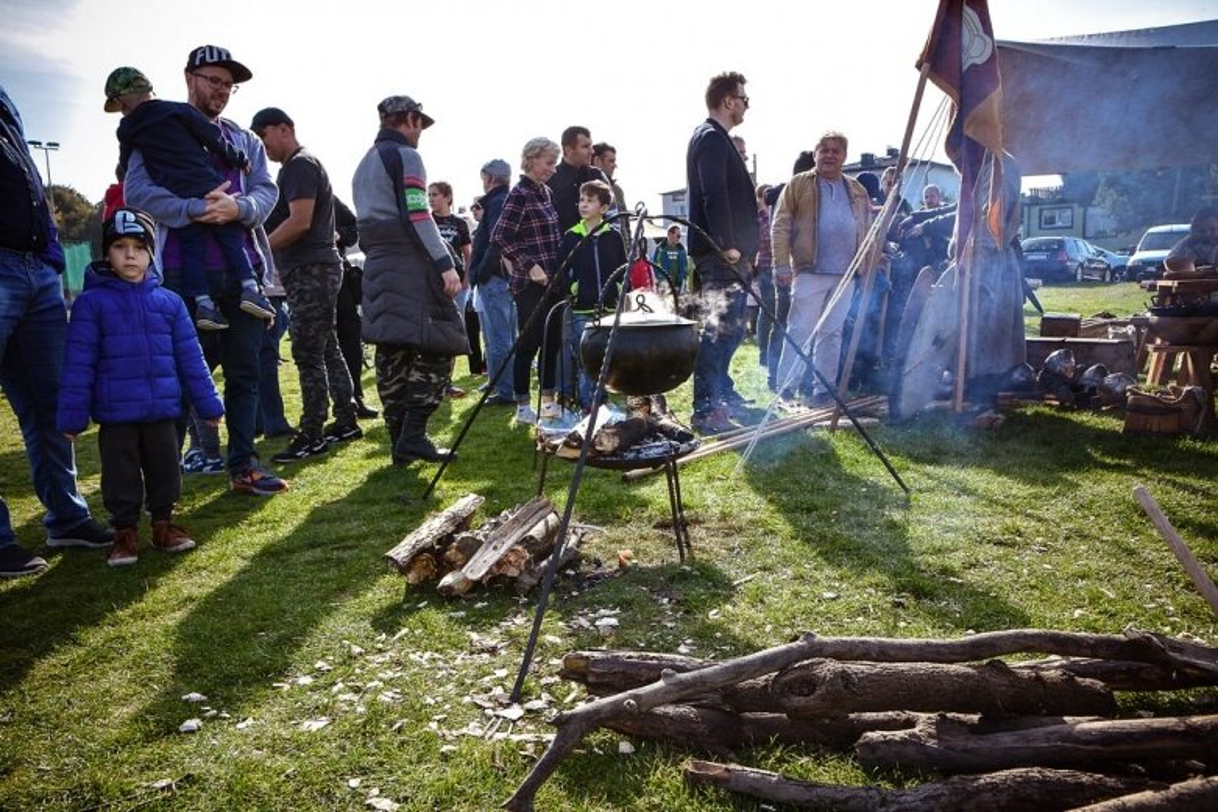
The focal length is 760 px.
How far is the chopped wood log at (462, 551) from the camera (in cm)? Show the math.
Endpoints: (478, 530), (448, 564)
True size ≈ 22.6 cm
Size in pixels = √((478 - 448)² + (564 - 530)²) = 45 px
Depth = focal length × true size / size in pixels = 760 × 22.6 / 45 = 381.7 cm
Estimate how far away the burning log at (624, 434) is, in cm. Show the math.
Endpoints: (591, 446), (650, 428)
True size ≈ 31.8 cm
Size in pixels = √((650 - 591)² + (446 - 428)²) = 62 px
Depth = focal length × true size / size in pixels = 760 × 31.8 / 62 = 389.8 cm
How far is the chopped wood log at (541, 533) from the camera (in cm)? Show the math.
Endpoints: (526, 551), (560, 518)
True size ≈ 24.3 cm
Size in pixels = √((560 - 526)² + (551 - 518)²) = 47 px
Depth = focal length × true size / size in pixels = 760 × 24.3 / 47 = 392.9 cm
